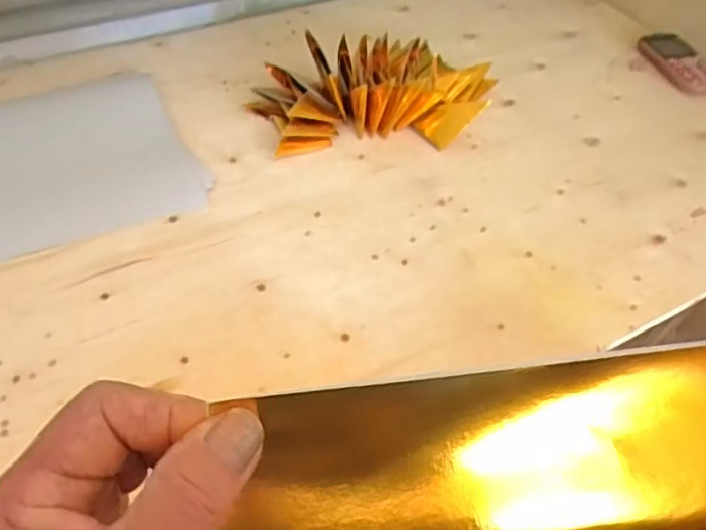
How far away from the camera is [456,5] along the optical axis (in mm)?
1024

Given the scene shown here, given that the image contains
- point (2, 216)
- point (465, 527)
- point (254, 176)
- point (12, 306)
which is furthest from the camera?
point (254, 176)

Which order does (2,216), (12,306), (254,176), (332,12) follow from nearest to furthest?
1. (12,306)
2. (2,216)
3. (254,176)
4. (332,12)

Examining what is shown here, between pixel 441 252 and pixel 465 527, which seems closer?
pixel 465 527

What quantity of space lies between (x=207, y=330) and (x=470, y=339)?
0.755 ft

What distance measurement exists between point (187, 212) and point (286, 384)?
22.2cm

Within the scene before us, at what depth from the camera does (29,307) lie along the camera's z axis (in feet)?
1.845

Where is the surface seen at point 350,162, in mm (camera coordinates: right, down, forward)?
(-2, -114, 734)

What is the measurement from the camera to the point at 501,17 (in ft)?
3.308

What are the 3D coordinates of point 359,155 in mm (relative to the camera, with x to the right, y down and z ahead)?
(7, -124, 743)

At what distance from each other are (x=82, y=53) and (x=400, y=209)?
46.9 cm

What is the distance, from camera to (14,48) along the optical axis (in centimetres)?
79.1

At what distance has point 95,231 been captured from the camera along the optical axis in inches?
25.00

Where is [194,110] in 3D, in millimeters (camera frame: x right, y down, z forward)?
(-186, -181, 766)

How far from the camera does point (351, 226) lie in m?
0.664

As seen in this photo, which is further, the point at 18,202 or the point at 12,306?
the point at 18,202

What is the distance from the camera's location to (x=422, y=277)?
0.629 metres

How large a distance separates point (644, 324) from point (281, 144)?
0.418m

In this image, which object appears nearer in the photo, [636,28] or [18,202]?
[18,202]

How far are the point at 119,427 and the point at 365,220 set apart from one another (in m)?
0.505

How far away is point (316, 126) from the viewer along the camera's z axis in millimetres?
757

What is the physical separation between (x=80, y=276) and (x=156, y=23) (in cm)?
43.8

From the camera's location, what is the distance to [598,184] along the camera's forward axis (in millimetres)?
758
